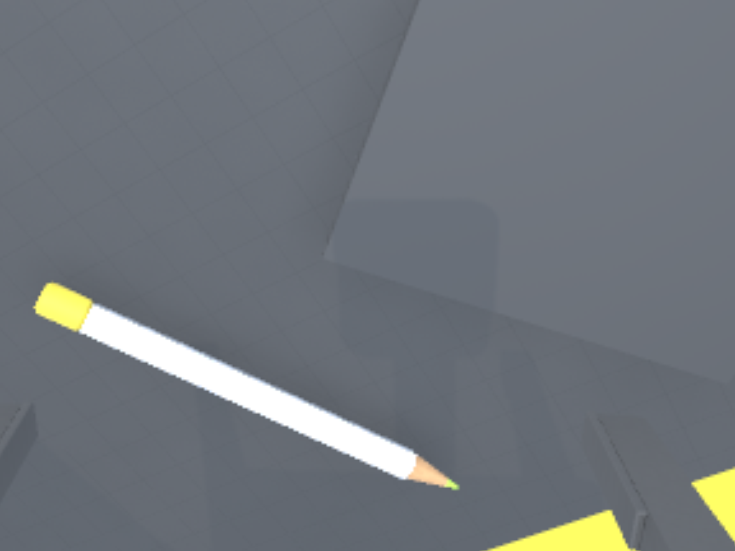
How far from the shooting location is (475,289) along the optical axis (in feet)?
0.63

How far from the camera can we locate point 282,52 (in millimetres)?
171

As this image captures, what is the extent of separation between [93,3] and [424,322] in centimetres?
10.9

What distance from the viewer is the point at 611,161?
6.88 inches

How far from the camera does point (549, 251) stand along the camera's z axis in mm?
187

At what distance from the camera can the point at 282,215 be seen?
19.2 centimetres

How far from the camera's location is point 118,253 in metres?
0.20

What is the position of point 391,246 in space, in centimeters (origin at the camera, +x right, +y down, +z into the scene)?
(0.6, -0.7, 18.7)

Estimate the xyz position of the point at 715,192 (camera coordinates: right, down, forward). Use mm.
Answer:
(76, -18, 178)

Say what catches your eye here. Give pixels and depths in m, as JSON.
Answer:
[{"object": "pencil", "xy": [233, 383], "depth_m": 0.211}]

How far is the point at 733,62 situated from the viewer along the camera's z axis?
163 mm

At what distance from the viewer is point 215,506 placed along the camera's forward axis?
0.25 metres
